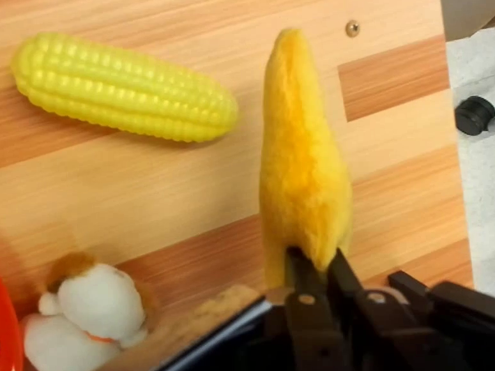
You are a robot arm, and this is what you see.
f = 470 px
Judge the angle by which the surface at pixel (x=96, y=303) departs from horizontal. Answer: 10°.
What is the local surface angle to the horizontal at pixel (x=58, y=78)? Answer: 7°.
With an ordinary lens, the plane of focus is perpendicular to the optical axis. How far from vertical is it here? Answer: 70°.
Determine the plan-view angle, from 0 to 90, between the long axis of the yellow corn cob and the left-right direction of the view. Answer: 14°.
